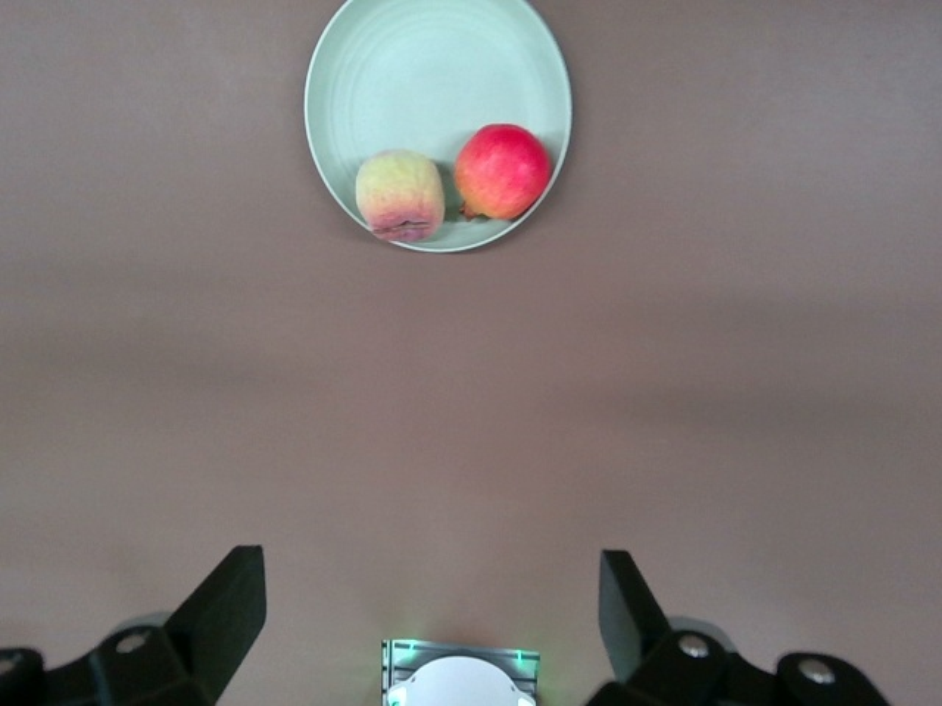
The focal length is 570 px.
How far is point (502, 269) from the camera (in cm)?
54.8
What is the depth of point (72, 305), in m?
0.582
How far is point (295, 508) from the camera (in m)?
0.648
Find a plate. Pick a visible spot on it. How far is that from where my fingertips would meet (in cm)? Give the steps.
Where the fingertips would meet: pixel (437, 562), depth ≈ 16.4 cm
Plate: pixel (427, 59), depth ≈ 48.9 cm
Forward = object depth - fingertip depth = 48.9 - 16.4 = 32.5 cm
Right of the fingertips ≈ -3.0 cm
Down from the fingertips ≈ -31.6 cm
Total distance = √(forward² + right² + down²) = √(32.5² + (-3.0)² + (-31.6)²) = 45.4 cm
